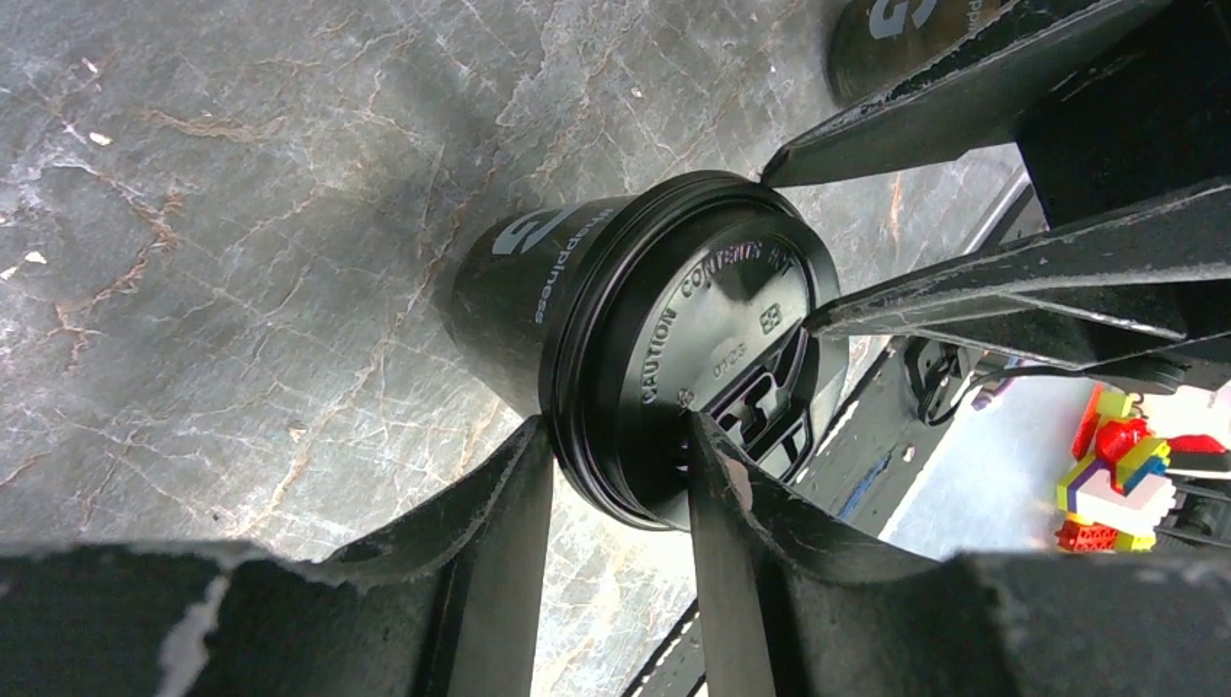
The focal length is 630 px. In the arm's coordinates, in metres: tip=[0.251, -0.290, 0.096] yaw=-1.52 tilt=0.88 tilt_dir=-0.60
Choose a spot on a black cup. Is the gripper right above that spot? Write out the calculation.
Black cup: pixel (635, 298)
Going straight down, the gripper lands at: (617, 428)
Offset right in the image ≈ -0.005 m (measured parallel to the ground, though from here the point appears right of the landing spot)
Offset up in the image ≈ 0.033 m
Image right, in the arm's axes = (cos(yaw), sin(yaw)) = (cos(-1.52), sin(-1.52)) = (0.051, -0.999)
Image up, in the arm's axes = (-sin(yaw), cos(yaw)) = (0.999, 0.051)
Move = offset right × image right + offset up × image up = -0.005 × (0.051, -0.999) + 0.033 × (0.999, 0.051) = (0.033, 0.007) m
New position = tip + move = (0.251, -0.290) + (0.033, 0.007) = (0.284, -0.283) m
Distance to move = √(0.033² + 0.007²) = 0.034 m
Lined up (within 0.02 m)? 0.034 ≥ 0.02, so no
